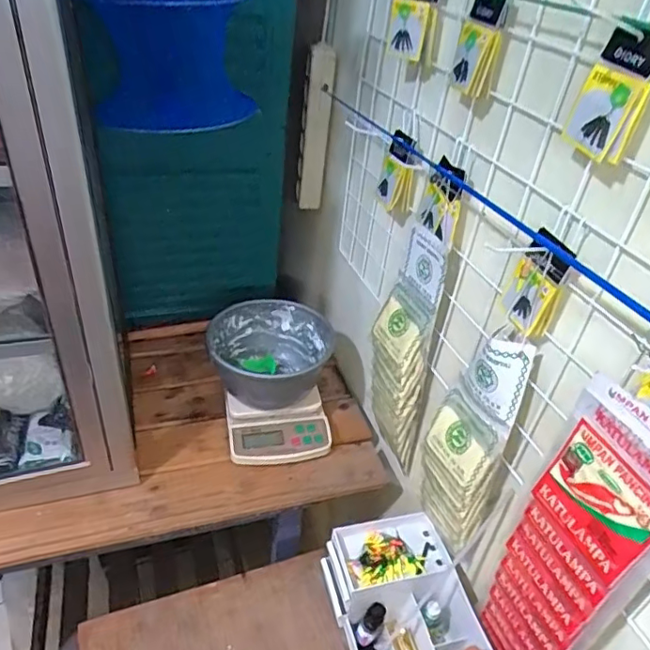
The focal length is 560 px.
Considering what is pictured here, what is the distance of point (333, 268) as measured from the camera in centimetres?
101.9

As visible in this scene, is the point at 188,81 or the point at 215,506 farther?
the point at 215,506

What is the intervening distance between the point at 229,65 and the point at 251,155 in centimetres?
19.7

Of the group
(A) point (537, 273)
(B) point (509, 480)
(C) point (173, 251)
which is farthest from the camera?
(C) point (173, 251)

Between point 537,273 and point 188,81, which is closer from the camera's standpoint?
point 537,273

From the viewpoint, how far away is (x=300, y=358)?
0.956 meters

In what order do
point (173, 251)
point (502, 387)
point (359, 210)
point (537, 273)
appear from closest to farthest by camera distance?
point (537, 273) → point (502, 387) → point (359, 210) → point (173, 251)

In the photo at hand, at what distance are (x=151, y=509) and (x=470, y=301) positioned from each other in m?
0.510

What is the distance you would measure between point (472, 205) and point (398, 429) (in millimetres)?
348

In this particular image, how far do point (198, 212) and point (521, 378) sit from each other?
0.666 meters

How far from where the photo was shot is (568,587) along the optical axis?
0.507m

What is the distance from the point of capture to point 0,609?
140.0 cm

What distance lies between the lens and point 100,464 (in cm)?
76.9

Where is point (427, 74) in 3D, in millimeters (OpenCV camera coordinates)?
(118, -286, 635)

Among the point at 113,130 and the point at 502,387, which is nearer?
the point at 502,387

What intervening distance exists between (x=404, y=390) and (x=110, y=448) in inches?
16.68

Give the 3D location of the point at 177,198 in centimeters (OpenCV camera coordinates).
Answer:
(-25.8, -22.1, 96.9)

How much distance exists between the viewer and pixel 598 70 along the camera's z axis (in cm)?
41.8

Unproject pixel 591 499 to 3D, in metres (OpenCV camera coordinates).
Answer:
(0.224, 0.146, 0.466)

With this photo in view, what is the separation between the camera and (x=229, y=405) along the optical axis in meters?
0.877

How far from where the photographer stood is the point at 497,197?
0.583m

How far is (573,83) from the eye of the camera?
18.44 inches

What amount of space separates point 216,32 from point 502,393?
48.7cm
